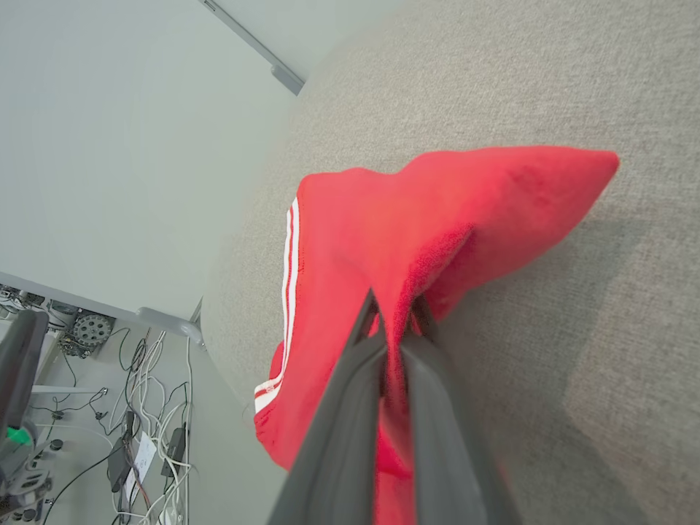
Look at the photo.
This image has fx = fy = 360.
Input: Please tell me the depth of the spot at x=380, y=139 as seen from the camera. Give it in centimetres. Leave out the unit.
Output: 28.8
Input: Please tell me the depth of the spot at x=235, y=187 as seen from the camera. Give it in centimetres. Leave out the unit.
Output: 117.0
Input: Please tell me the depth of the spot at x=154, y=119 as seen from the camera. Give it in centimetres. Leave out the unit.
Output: 101.9
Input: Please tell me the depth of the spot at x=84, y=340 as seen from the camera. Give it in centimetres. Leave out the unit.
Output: 201.7
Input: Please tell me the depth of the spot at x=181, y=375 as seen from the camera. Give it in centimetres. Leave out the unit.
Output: 122.5
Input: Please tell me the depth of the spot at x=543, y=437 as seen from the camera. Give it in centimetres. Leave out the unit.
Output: 12.6
